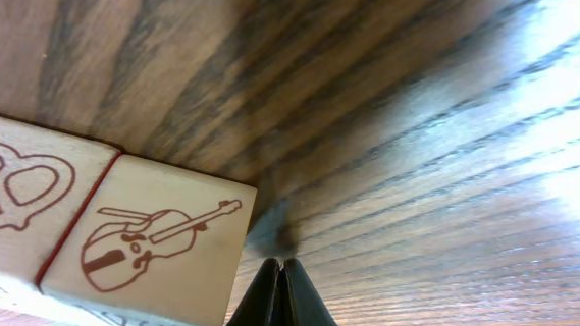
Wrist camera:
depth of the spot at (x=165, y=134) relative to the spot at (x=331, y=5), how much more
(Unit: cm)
2.3 cm

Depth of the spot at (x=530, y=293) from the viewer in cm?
9.3 cm

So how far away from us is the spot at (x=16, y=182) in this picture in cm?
6.3 cm

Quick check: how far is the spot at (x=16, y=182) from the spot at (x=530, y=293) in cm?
12.7 cm

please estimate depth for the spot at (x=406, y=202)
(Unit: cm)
7.0 cm

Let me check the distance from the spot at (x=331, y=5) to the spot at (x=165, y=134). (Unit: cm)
4.1 cm

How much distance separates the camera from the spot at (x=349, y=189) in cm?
6.9 cm

